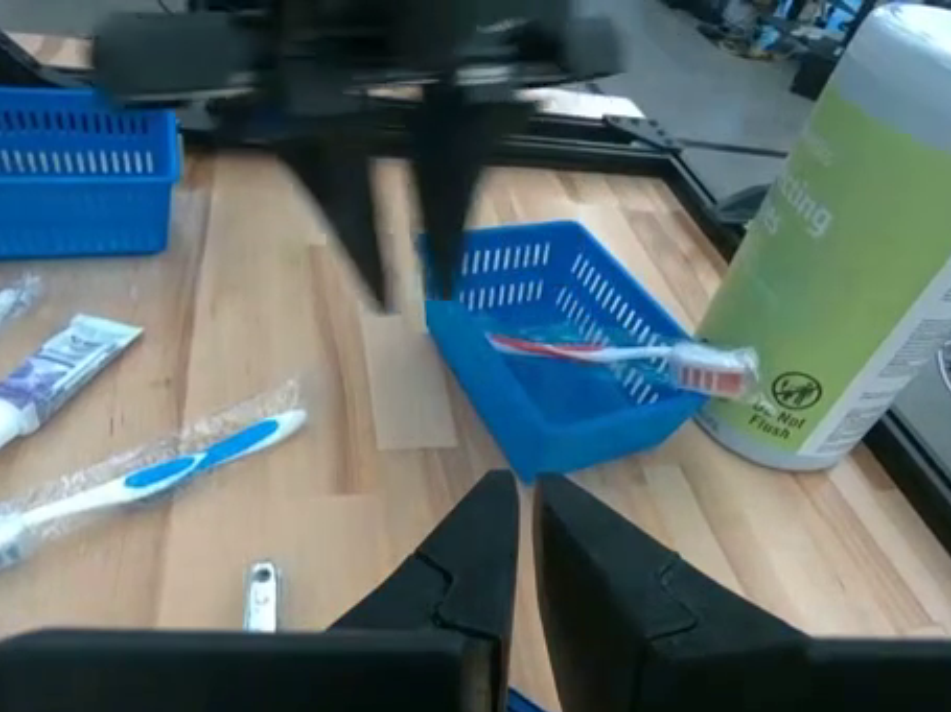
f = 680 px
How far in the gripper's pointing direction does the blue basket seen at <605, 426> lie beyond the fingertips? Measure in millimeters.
178 mm
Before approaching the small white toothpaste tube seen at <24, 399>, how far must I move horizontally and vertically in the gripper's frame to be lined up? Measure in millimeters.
208 mm left, 57 mm down
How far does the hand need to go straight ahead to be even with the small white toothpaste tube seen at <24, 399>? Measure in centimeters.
17.8 cm
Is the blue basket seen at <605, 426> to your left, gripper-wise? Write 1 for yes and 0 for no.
0
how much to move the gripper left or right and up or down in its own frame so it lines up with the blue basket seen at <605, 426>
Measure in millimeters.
48 mm right, 69 mm down
